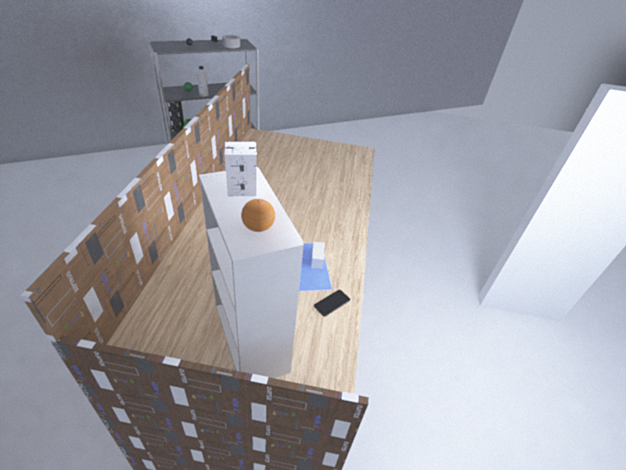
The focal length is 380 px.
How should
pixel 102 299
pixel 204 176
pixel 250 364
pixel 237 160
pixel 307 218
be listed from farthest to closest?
pixel 307 218
pixel 102 299
pixel 250 364
pixel 204 176
pixel 237 160

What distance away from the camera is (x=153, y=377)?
1.088 m

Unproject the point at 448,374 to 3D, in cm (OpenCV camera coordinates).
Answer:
(84.2, 86.7, 235.1)

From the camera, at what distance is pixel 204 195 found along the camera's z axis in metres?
1.100

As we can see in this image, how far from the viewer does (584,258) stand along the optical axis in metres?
2.372

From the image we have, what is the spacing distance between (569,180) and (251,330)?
195.1 cm

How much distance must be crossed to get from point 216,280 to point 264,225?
49.3 cm

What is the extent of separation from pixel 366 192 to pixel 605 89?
1.211 m

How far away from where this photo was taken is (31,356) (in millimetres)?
2198

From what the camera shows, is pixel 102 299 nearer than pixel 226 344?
Yes

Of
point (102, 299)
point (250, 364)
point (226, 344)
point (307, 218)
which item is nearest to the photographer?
point (250, 364)

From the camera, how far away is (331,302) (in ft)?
4.927

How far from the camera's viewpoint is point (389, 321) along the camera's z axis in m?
2.616

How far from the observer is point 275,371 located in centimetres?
122.7

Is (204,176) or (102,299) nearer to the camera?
(204,176)

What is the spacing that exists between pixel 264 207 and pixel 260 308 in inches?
10.81

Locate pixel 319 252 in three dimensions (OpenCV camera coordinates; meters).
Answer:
(0.029, 0.076, 1.637)

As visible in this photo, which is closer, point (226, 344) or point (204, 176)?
point (204, 176)

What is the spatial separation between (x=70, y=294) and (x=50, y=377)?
1.458 meters

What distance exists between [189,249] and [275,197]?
2.620 ft

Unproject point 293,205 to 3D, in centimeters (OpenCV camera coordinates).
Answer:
(-10.4, -15.3, 197.1)

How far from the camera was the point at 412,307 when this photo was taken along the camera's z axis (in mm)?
2728

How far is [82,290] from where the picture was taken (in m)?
1.114
